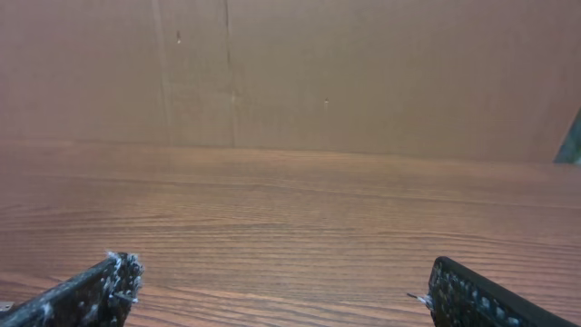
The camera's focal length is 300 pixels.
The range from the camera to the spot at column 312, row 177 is 52.9 centimetres.
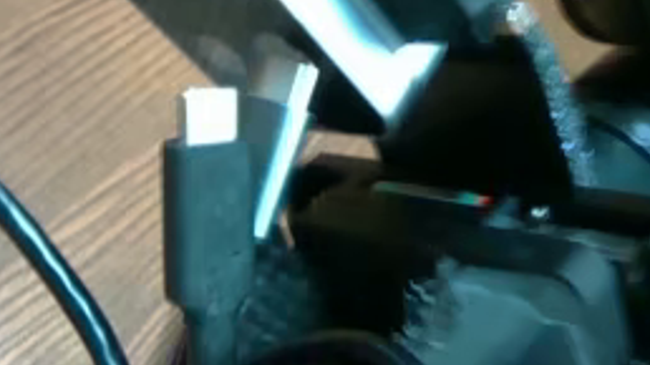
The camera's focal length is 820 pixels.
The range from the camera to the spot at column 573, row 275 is 11.7 centimetres.
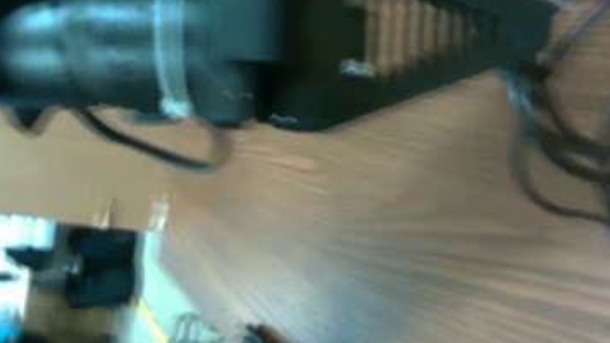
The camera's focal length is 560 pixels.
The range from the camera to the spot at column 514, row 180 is 40.3 centimetres.
